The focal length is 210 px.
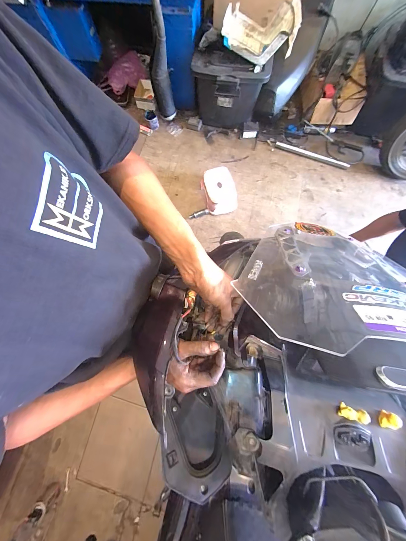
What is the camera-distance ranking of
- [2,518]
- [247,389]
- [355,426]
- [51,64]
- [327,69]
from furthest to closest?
1. [327,69]
2. [2,518]
3. [247,389]
4. [355,426]
5. [51,64]

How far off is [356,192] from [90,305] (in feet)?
6.200

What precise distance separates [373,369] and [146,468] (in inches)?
61.90

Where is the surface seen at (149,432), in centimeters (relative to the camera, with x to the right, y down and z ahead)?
(-33.5, 95.4, 137.4)

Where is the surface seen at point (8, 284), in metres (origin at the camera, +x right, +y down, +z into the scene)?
(-0.156, 0.010, 0.160)

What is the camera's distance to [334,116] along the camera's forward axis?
1.465 metres

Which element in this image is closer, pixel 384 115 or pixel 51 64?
pixel 51 64

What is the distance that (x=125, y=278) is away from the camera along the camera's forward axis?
30.1 centimetres

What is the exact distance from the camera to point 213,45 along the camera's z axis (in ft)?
3.841

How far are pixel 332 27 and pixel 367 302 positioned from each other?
1931mm

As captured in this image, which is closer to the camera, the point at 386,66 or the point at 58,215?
the point at 58,215

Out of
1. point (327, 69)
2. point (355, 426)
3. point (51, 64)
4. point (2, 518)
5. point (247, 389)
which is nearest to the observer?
point (51, 64)

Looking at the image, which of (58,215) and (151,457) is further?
(151,457)

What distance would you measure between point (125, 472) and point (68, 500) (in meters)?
0.322

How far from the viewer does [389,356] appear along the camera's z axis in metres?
0.250

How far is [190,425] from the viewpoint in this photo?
0.472 meters

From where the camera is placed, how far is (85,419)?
1353 millimetres

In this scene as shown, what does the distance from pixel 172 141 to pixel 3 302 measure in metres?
1.921

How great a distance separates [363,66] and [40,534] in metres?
3.421

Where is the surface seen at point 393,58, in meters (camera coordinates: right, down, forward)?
(1.086, -1.235, 1.203)

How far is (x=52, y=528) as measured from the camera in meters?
1.250

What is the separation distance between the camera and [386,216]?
1155 mm

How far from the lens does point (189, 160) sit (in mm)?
1636
